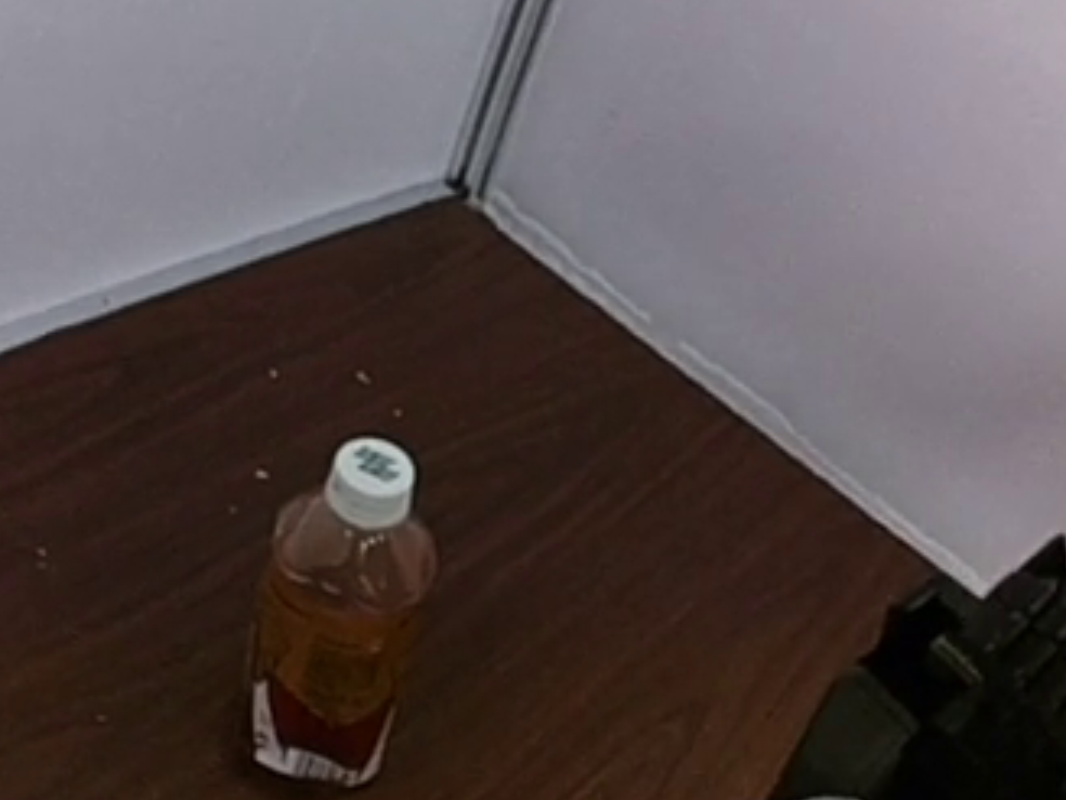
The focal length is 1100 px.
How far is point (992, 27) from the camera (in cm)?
67.8
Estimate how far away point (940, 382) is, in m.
0.769
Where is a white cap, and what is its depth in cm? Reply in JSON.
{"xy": [368, 492], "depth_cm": 37.0}
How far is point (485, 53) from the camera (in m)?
0.870
